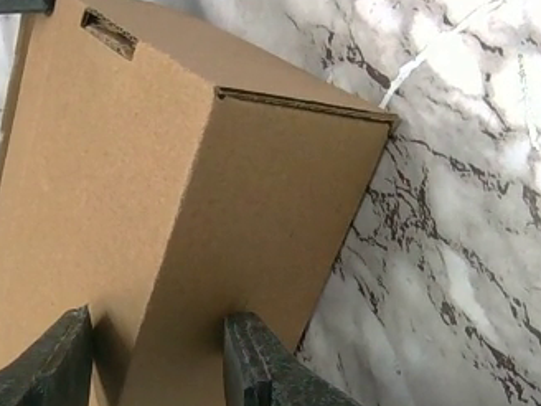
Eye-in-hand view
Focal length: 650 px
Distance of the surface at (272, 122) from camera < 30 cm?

yes

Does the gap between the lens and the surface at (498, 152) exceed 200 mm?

no

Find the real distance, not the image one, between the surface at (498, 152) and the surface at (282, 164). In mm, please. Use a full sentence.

Going straight from the surface at (498, 152) to the surface at (282, 164) covers 41 mm.

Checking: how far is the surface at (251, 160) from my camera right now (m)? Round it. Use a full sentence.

The depth of the surface at (251, 160) is 0.12 m.

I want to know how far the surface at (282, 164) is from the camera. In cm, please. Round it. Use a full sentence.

In this image, the depth of the surface at (282, 164) is roughly 13 cm.

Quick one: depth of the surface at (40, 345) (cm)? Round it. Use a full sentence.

The distance between the lens and the surface at (40, 345) is 11 cm.

